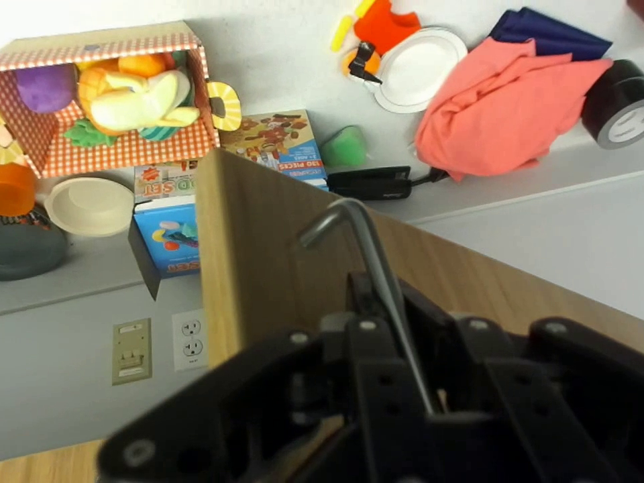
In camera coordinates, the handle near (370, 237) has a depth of 16.1 centimeters.
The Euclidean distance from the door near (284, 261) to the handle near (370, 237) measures 3.5 centimeters.
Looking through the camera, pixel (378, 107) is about 85.4 centimeters away.
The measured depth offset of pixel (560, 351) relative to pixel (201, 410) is 2.4 centimeters.
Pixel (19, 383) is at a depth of 83.3 centimeters.
